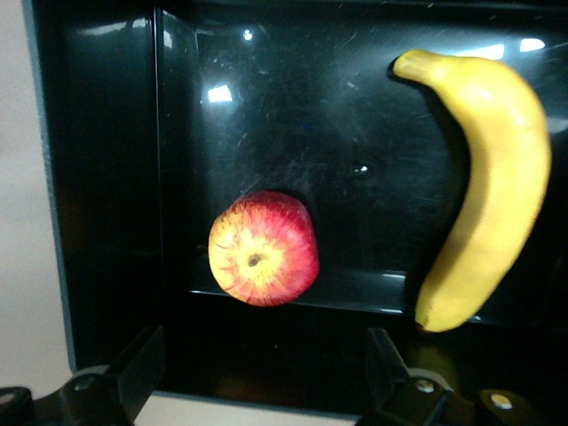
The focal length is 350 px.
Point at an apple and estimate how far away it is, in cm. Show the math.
Position in the image: (263, 248)
Opposite edges: (209, 255), (317, 243)
Apparent size = √((317 − 209)² + (255 − 243)²) = 109 px
Physical size ≈ 6.5 cm
Distance from the camera = focal length × physical size ÷ apparent size = 350 × 6.5 ÷ 109 = 20.9 cm
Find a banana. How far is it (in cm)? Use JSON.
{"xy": [484, 187], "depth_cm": 20.9}
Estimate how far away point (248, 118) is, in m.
0.241
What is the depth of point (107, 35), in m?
0.186
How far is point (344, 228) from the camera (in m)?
0.257
